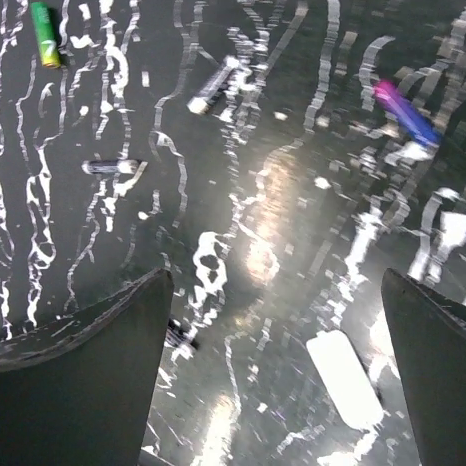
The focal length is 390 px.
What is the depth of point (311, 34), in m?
0.23
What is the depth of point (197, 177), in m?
0.27
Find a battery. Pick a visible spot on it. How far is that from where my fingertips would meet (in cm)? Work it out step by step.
Where the fingertips would meet: at (278, 281), depth: about 14.9 cm
Battery: at (213, 88), depth: about 24.4 cm
Forward = object depth - fingertip depth = 24.4 - 14.9 = 9.5 cm
Right of the fingertips: about -4.2 cm
Down from the fingertips: about -10.8 cm
Total distance = sqrt(forward^2 + right^2 + down^2) = sqrt(9.5^2 + (-4.2)^2 + (-10.8)^2) = 15.0 cm
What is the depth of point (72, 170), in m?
0.30
